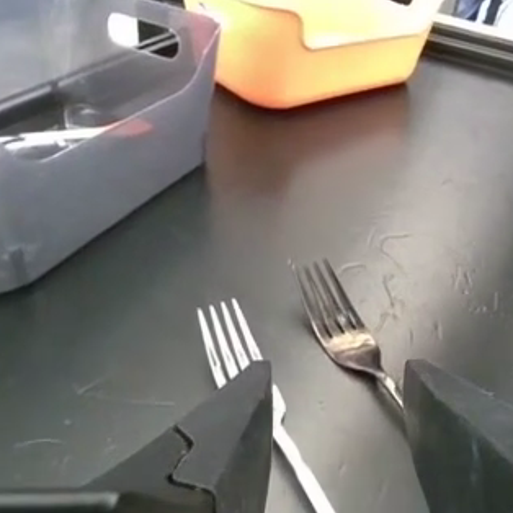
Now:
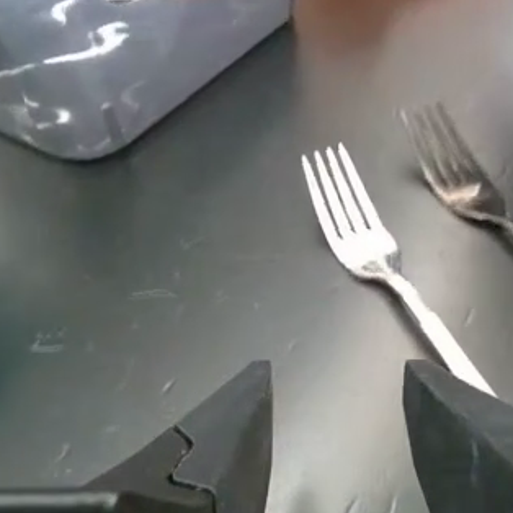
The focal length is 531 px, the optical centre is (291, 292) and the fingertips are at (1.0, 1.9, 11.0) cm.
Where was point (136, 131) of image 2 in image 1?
[41, 269]
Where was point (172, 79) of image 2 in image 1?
[81, 217]
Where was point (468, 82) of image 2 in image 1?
[350, 241]
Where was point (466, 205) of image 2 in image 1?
[346, 356]
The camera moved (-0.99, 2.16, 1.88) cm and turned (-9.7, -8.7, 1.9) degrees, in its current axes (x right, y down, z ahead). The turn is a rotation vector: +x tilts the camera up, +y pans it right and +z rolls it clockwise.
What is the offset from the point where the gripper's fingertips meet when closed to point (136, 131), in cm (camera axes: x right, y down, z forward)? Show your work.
Match in image 1: (41, 269)
Lens distortion: small
Without the rotation = (41, 269) rotated by (9.7, 8.7, -1.9) degrees = (128, 188)
Shift in y = 188 - 131 = 57 px
Pixels from centre = 188 - 292 = -104 px
Depth = (focal length * move down - pixels from centre * move ahead) / shift = (531 * 2.16 - (-104) * 1.88) / 57 = (1146.96 - (-195.52)) / 57 = 1342.48 / 57 = 23.6 cm
Right of the camera = (x - centre x) * depth / focal length = (136 - 291) * 23.6 / 531 = -6.9 cm
Down from the camera = (y - centre y) * depth / focal length = (131 - 292) * 23.6 / 531 = -7.2 cm
From the fingertips = (right, down, depth) - fingertips = (-6.9, -7.2, 23.6) - (1.0, 1.9, 11.0) = (-7.9, -9.1, 12.6) cm
Between the fingers? no
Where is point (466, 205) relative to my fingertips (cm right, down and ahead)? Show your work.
Match in image 1: (346, 356)
Lens distortion: small
Without the rotation = (346, 356) rotated by (9.7, 8.7, -1.9) degrees = (430, 263)
Shift in y = 263 - 205 = 58 px
Pixels from centre = 263 - 292 = -29 px
Depth = (focal length * move down - pixels from centre * move ahead) / shift = (531 * 2.16 - (-29) * 1.88) / 58 = (1146.96 - (-54.52)) / 58 = 1201.48 / 58 = 20.7 cm
Right of the camera = (x - centre x) * depth / focal length = (466 - 291) * 20.7 / 531 = 6.8 cm
Down from the camera = (y - centre y) * depth / focal length = (205 - 292) * 20.7 / 531 = -3.4 cm
From the fingertips = (right, down, depth) - fingertips = (6.8, -3.4, 20.7) - (1.0, 1.9, 11.0) = (5.8, -5.3, 9.7) cm
Between the fingers? no
